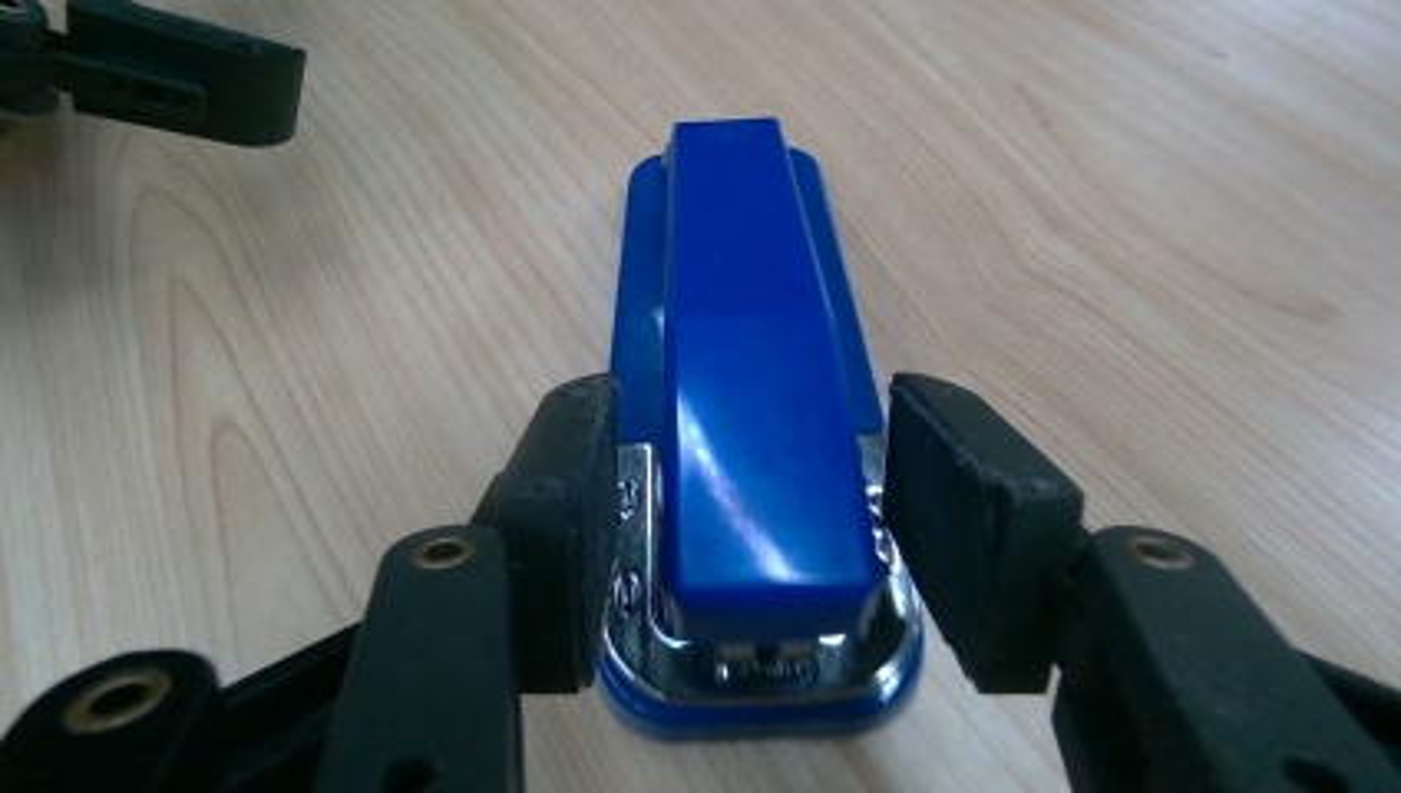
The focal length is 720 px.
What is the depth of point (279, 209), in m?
0.19
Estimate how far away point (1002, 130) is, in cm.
19.8
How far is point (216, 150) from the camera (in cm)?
20.7
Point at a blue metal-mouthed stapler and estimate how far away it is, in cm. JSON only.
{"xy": [761, 622], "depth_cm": 9.9}
